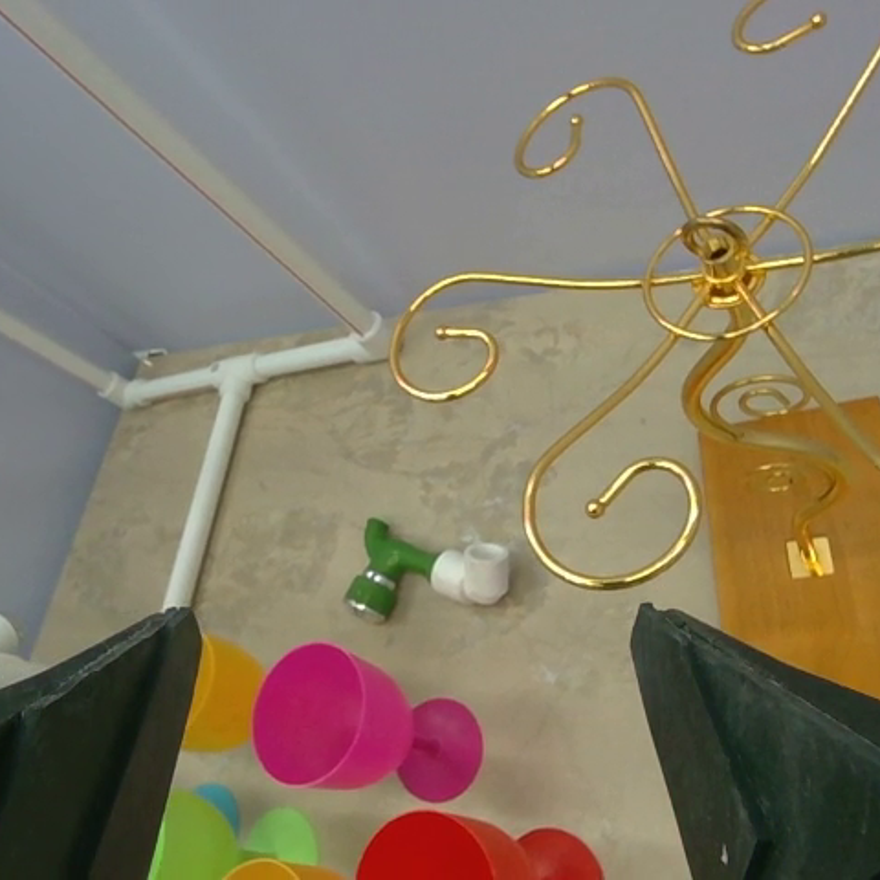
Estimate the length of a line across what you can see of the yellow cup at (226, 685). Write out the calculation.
Physical span ≈ 7.1 cm
Opposite edges: (215, 751), (234, 646)
Apparent span = sqrt((234 - 215)^2 + (751 - 646)^2) = 107 px
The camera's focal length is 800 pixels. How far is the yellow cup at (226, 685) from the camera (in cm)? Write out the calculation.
Distance = focal length * physical span / apparent span = 800 * 7.1 / 107 = 53.1 cm
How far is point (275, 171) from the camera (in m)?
0.682
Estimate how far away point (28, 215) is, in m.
0.814
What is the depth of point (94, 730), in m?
0.100
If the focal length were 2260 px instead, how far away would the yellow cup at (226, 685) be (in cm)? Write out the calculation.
Distance = focal length * physical span / apparent span = 2260 * 7.1 / 107 = 150.0 cm
